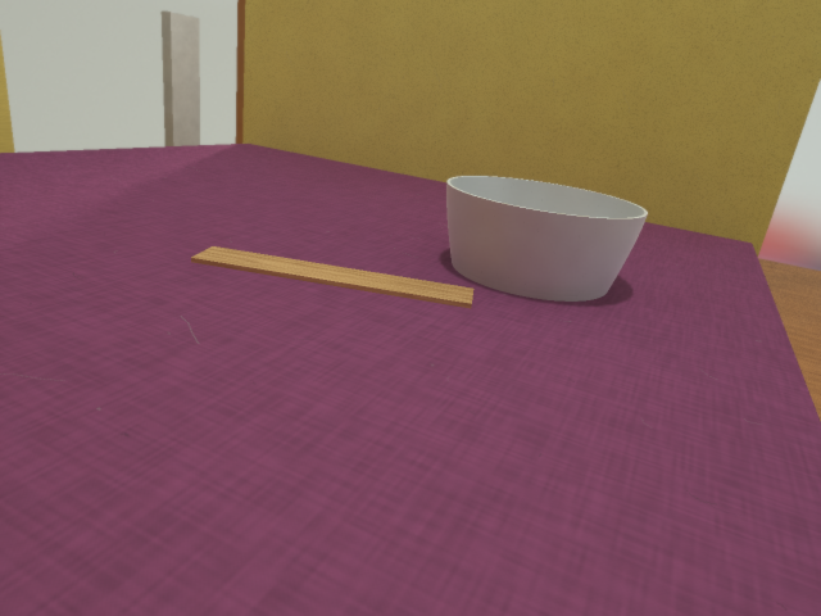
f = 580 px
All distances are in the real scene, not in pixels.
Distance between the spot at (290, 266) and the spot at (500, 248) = 15.0 centimeters
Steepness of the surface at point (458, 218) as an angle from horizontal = 79 degrees
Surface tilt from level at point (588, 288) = 75 degrees
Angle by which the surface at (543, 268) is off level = 76 degrees
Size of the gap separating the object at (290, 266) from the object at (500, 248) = 2.0 centimeters
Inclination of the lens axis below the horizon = 21 degrees
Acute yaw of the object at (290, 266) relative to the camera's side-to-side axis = 8 degrees
